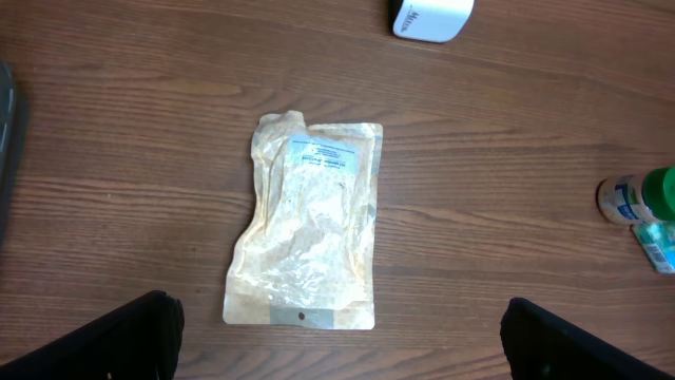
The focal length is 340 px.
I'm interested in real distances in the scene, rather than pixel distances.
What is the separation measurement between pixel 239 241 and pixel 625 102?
0.603 meters

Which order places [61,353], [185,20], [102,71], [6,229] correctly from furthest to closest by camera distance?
[185,20], [102,71], [6,229], [61,353]

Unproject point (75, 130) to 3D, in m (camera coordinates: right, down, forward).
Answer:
(-0.267, -0.061, 0.343)

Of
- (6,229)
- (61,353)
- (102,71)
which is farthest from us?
(102,71)

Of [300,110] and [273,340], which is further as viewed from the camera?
[300,110]

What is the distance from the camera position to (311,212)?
13.85 inches

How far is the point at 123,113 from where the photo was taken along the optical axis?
14.00 inches

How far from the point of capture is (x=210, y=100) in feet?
1.242

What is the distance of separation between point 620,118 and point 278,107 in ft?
1.686

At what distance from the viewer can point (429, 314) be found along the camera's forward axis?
39.8 cm

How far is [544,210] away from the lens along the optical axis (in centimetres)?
45.8

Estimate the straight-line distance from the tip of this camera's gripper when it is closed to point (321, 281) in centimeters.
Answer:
26.4

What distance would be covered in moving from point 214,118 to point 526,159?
15.93 inches

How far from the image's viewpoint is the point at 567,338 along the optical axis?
7.0cm

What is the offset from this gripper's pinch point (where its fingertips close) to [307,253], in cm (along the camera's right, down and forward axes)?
(-3.1, 3.0, 25.3)

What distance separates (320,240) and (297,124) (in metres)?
0.125

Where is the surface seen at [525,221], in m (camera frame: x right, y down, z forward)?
(0.246, 0.040, 0.449)

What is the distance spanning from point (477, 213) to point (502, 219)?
1.47 inches

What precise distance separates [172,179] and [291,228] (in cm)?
13.6

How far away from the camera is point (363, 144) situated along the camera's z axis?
0.393 metres

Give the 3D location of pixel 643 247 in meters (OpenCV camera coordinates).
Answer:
(0.432, 0.080, 0.480)

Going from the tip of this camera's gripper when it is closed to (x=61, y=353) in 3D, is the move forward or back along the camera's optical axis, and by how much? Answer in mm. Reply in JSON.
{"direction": "back", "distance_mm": 34}

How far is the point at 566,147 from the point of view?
48.4cm

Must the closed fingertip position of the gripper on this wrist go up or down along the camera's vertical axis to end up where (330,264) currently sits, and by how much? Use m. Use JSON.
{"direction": "down", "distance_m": 0.042}

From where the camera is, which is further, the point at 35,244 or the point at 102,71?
the point at 102,71

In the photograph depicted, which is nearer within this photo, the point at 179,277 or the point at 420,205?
the point at 179,277

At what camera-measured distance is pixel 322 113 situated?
0.407 metres
